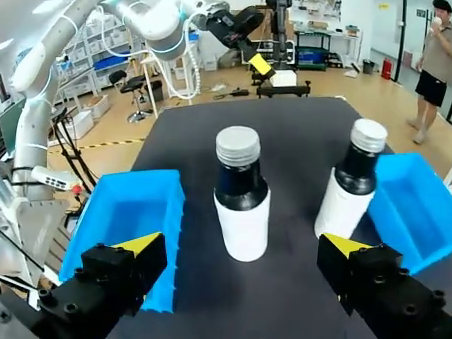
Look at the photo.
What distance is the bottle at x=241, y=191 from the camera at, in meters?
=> 0.21 m
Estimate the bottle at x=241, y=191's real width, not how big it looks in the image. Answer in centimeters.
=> 6 cm
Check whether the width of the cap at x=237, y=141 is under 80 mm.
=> Yes
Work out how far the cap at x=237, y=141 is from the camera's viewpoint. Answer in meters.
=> 0.19 m
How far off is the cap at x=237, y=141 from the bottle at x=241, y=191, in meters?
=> 0.05 m
